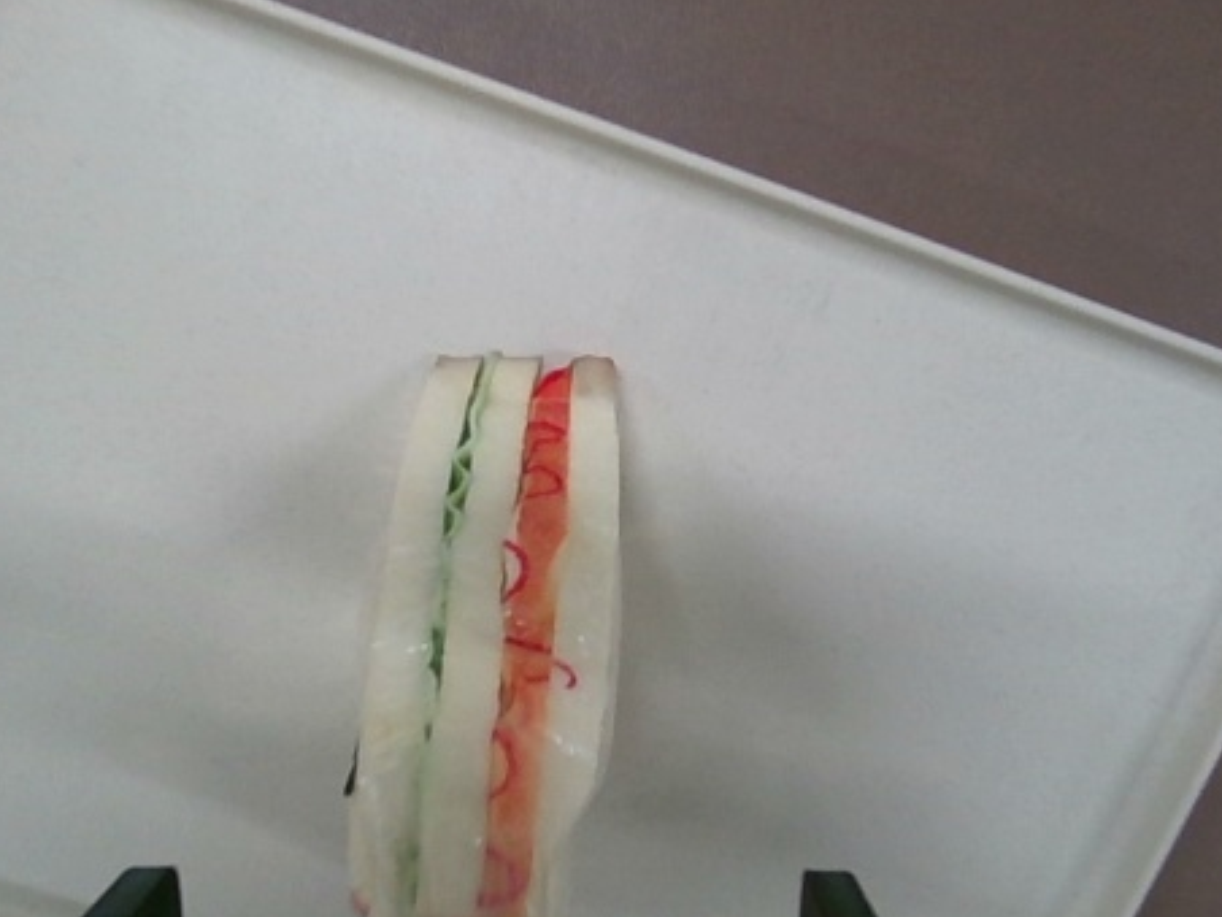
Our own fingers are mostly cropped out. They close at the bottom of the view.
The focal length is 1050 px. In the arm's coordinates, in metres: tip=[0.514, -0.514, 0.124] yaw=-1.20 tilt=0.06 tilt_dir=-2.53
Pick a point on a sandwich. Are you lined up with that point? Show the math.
Sandwich: at (485, 701)
Spot straight below the gripper: (511, 767)
Gap right in the image: about -0.005 m
Gap up in the image: about 0.014 m
Image right, in the arm's axes = (cos(yaw), sin(yaw)) = (cos(-1.20), sin(-1.20)) = (0.362, -0.932)
Image up, in the arm's axes = (-sin(yaw), cos(yaw)) = (0.932, 0.362)
Move = gap right * image right + gap up * image up = -0.005 * (0.362, -0.932) + 0.014 * (0.932, 0.362) = (0.011, 0.010) m
Goal = tip + move = (0.514, -0.514) + (0.011, 0.010) = (0.525, -0.504) m
Distance to move = sqrt(0.011^2 + 0.010^2) = 0.015 m
Lined up (within 0.02 m)? 0.015 < 0.02, so yes
